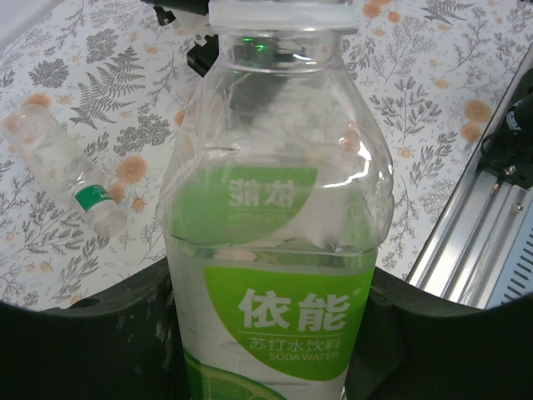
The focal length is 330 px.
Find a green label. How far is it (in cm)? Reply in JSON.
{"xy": [89, 196], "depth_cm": 38.4}
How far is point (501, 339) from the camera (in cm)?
4.1
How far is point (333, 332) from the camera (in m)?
0.078
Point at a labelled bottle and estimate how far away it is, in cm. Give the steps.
Location: (69, 175)
Edge pixels: (46, 189), (84, 154)
Span in pixels = √((84 − 46)² + (189 − 154)²) = 52 px
True span ≈ 6.5 cm
Distance = focal length × true span / span in pixels = 330 × 6.5 / 52 = 41.2 cm
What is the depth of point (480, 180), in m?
0.442
